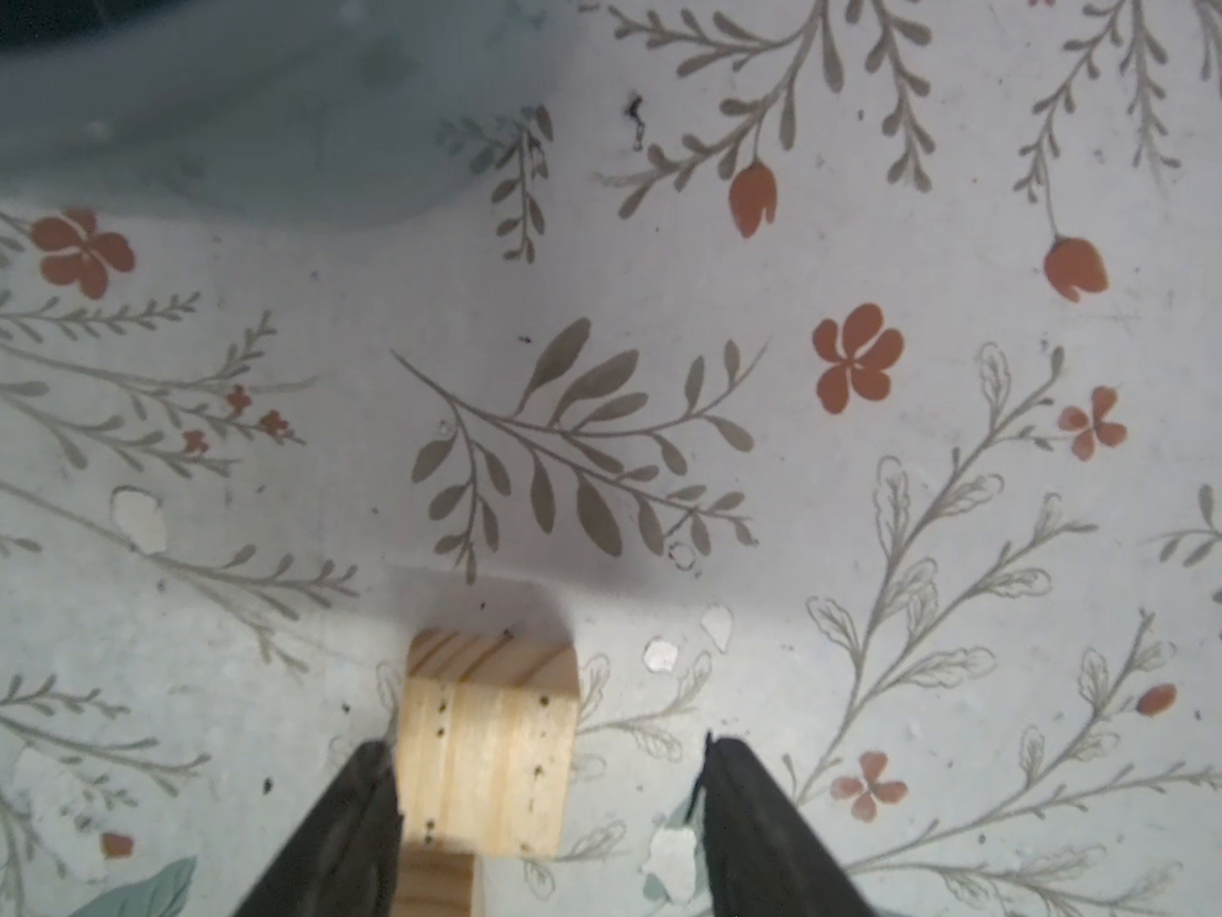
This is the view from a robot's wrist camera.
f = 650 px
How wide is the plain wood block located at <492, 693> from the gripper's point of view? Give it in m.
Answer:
approx. 0.028 m
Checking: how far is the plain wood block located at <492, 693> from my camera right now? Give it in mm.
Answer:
approx. 106 mm
